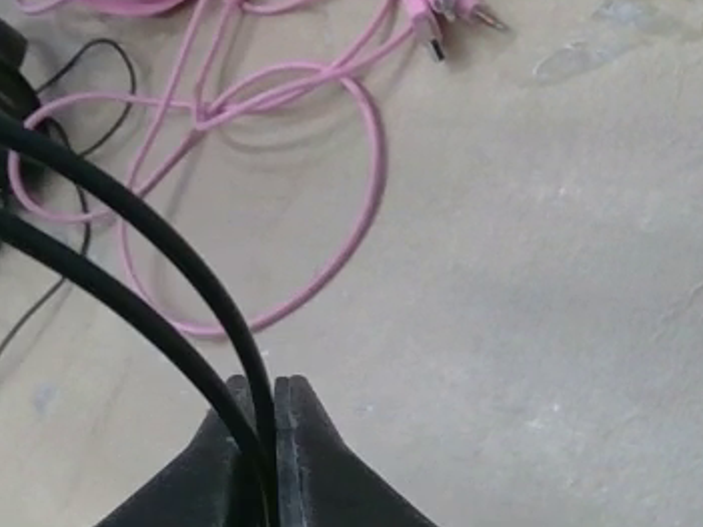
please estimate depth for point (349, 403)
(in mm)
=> I'd say 301mm.
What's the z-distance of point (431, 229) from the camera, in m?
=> Close to 0.309m.
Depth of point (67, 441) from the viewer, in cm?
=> About 38.4cm from the camera.
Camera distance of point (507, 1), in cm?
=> Roughly 32.6cm from the viewpoint.
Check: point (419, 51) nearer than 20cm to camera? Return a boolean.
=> False
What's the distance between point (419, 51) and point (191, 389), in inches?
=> 6.4in or so.
